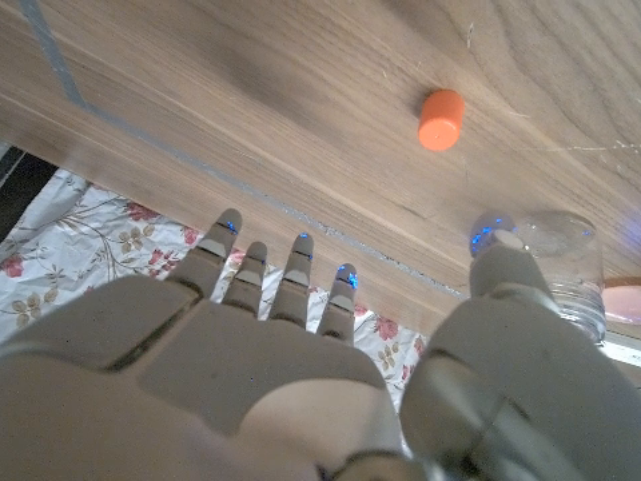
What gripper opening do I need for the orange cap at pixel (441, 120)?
2.5 centimeters.

